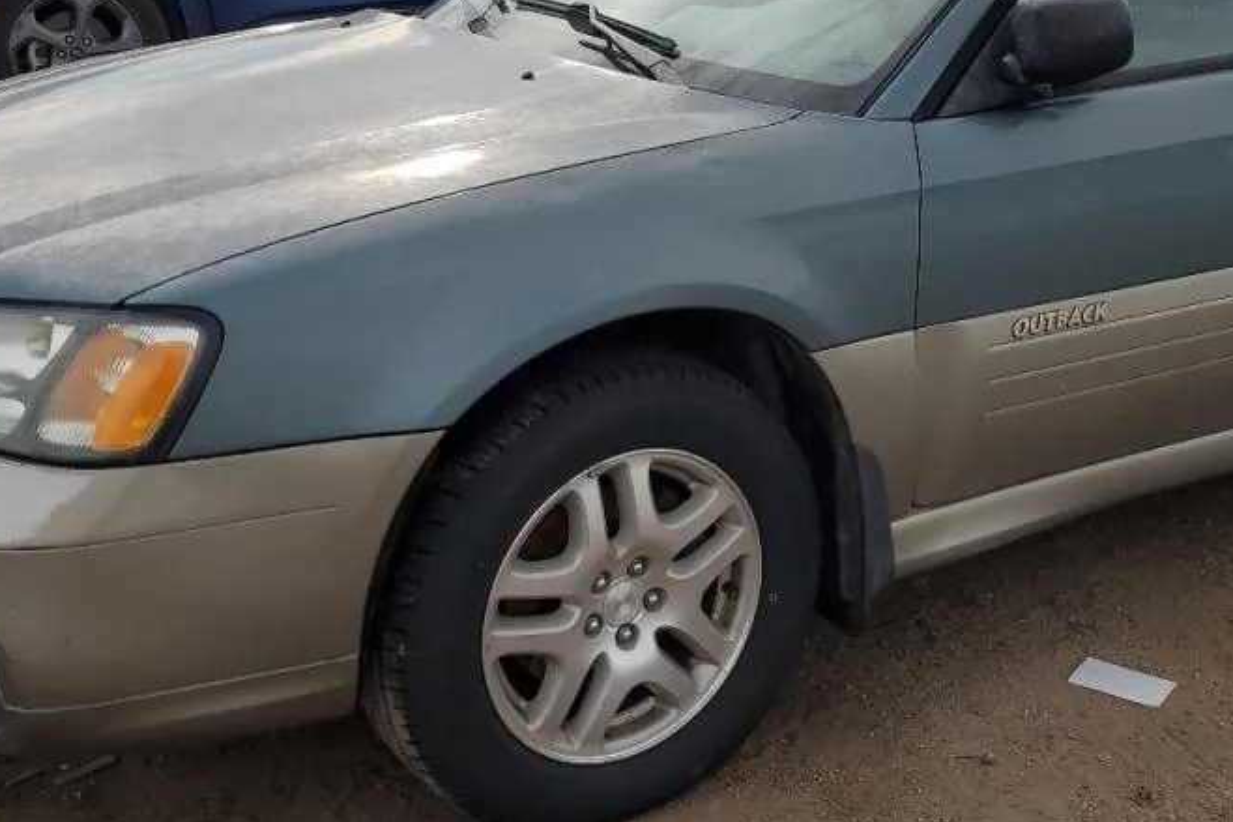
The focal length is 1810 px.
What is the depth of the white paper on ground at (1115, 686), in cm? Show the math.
Edge pixels: (1075, 668), (1169, 698)
Physical size ≈ 18.8 cm
Size in the image = √((1169 - 1075)² + (698 - 668)²) = 99 px
Depth = focal length · physical size / size in the image = 1810 · 18.8 / 99 = 343.7 cm
